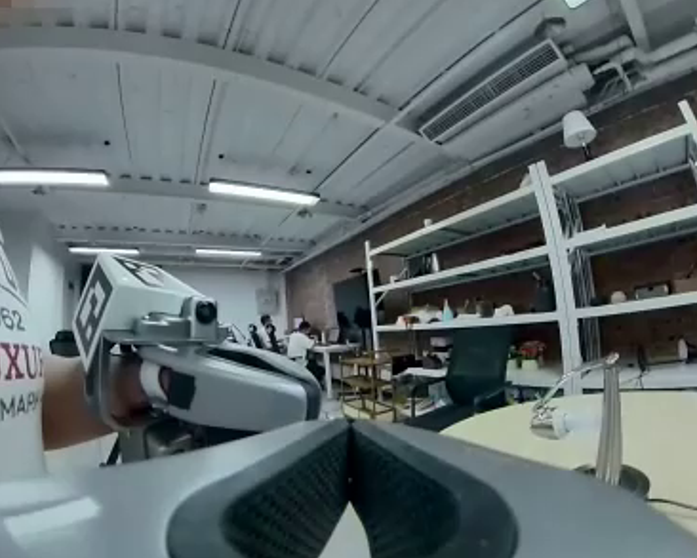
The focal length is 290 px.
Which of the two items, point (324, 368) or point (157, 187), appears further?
point (324, 368)

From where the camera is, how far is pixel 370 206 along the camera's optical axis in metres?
4.289

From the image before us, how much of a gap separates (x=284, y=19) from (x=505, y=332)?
7.596ft

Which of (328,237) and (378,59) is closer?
(378,59)

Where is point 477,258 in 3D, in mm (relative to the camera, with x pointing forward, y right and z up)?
(2651, 1243, 205)

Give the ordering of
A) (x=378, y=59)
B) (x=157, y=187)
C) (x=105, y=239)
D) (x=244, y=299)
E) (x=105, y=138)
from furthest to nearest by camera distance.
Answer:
(x=244, y=299) → (x=105, y=239) → (x=157, y=187) → (x=105, y=138) → (x=378, y=59)

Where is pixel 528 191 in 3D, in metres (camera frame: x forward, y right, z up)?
(1.643, 1.156, 0.567)

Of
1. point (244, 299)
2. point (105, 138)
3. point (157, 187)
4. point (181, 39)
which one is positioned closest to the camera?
point (181, 39)

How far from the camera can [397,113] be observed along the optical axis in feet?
7.294

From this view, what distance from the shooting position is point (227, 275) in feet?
17.995

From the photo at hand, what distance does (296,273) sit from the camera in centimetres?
617.1

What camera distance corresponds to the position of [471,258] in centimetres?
271.2

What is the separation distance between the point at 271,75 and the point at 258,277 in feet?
14.695

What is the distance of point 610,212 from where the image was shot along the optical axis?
5.361 ft

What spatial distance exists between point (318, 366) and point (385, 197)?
2736 millimetres

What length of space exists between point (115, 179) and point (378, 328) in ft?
11.288

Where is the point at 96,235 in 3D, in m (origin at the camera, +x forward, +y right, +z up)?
(4.054, -4.384, 0.779)

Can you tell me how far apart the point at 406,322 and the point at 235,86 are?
2494mm

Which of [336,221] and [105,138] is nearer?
[105,138]

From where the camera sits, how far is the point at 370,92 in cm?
204.7

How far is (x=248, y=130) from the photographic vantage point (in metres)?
2.390

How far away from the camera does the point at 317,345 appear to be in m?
4.295

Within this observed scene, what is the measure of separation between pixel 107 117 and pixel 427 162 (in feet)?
10.622
